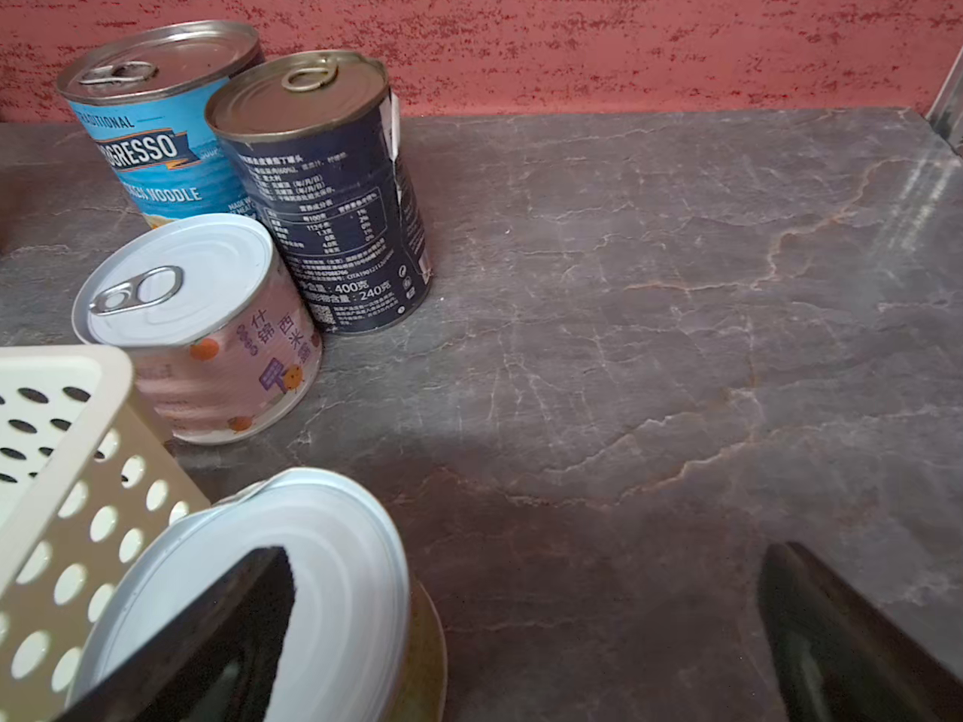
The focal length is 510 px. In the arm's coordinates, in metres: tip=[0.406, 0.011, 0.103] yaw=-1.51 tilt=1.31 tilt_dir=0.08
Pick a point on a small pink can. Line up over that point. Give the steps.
Small pink can: at (192, 298)
Spot straight below the gripper: (540, 703)
Gap right in the image ≈ -0.131 m
Gap up in the image ≈ 0.107 m
Image right, in the arm's axes = (cos(yaw), sin(yaw)) = (cos(-1.51), sin(-1.51)) = (0.061, -0.998)
Image up, in the arm's axes = (-sin(yaw), cos(yaw)) = (0.998, 0.061)
Move = gap right * image right + gap up * image up = -0.131 * (0.061, -0.998) + 0.107 * (0.998, 0.061) = (0.099, 0.137) m
New position = tip + move = (0.406, 0.011) + (0.099, 0.137) = (0.505, 0.148) m
Length of the move = sqrt(0.099^2 + 0.137^2) = 0.169 m
Already lined up (within 0.02 m)? 0.169 >= 0.02, so no
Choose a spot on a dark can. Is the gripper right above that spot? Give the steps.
Dark can: at (302, 119)
Spot straight below the gripper: (540, 703)
Gap right in the image ≈ -0.082 m
Gap up in the image ≈ 0.147 m
Image right, in the arm's axes = (cos(yaw), sin(yaw)) = (cos(-1.51), sin(-1.51)) = (0.061, -0.998)
Image up, in the arm's axes = (-sin(yaw), cos(yaw)) = (0.998, 0.061)
Move = gap right * image right + gap up * image up = -0.082 * (0.061, -0.998) + 0.147 * (0.998, 0.061) = (0.142, 0.091) m
New position = tip + move = (0.406, 0.011) + (0.142, 0.091) = (0.548, 0.102) m
Length of the move = sqrt(0.142^2 + 0.091^2) = 0.169 m
Lined up (within 0.02 m)? 0.169 >= 0.02, so no
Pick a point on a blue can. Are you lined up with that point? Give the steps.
Blue can: at (137, 88)
Spot straight below the gripper: (540, 703)
Gap right in the image ≈ -0.165 m
Gap up in the image ≈ 0.177 m
Image right, in the arm's axes = (cos(yaw), sin(yaw)) = (cos(-1.51), sin(-1.51)) = (0.061, -0.998)
Image up, in the arm's axes = (-sin(yaw), cos(yaw)) = (0.998, 0.061)
Move = gap right * image right + gap up * image up = -0.165 * (0.061, -0.998) + 0.177 * (0.998, 0.061) = (0.167, 0.175) m
New position = tip + move = (0.406, 0.011) + (0.167, 0.175) = (0.573, 0.186) m
Length of the move = sqrt(0.167^2 + 0.175^2) = 0.242 m
Lined up (within 0.02 m)? 0.242 >= 0.02, so no
